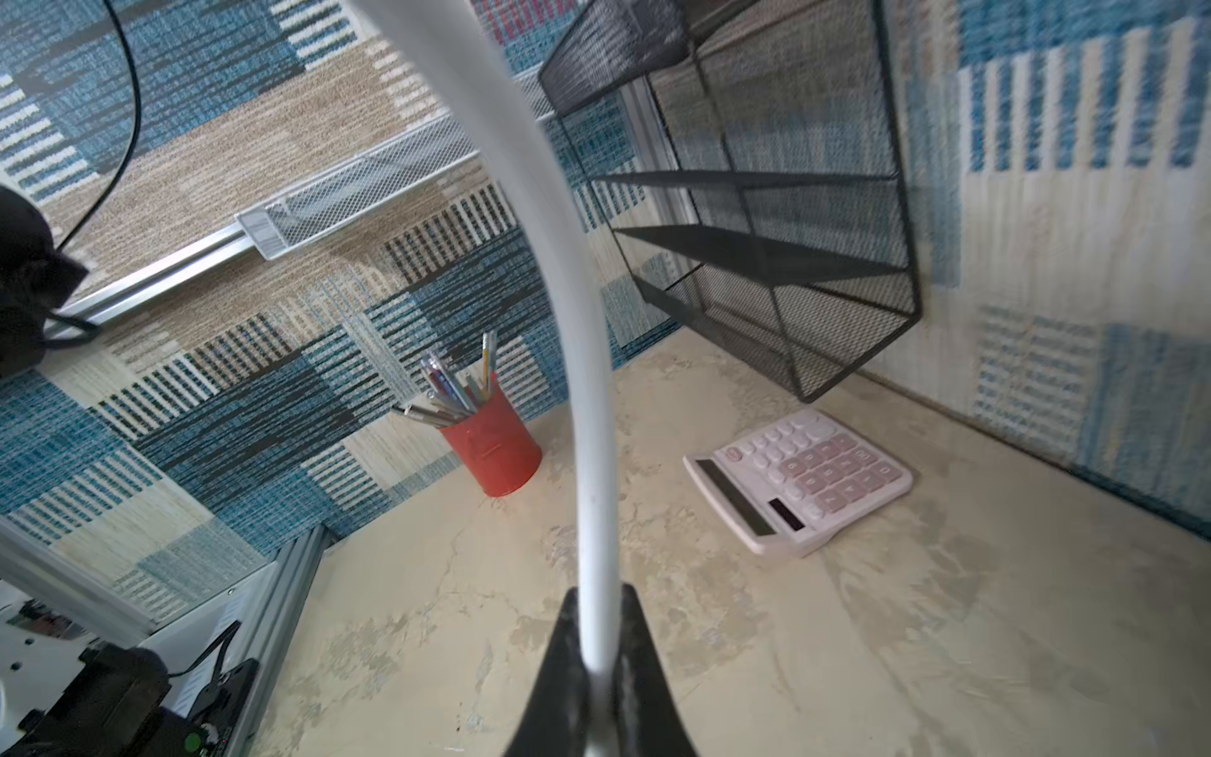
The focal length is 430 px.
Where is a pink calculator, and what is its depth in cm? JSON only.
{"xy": [799, 484], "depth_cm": 35.4}
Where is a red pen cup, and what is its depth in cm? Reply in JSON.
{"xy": [493, 452], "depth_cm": 52.7}
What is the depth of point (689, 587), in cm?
35.1
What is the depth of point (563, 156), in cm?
62.3
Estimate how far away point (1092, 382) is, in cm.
27.6
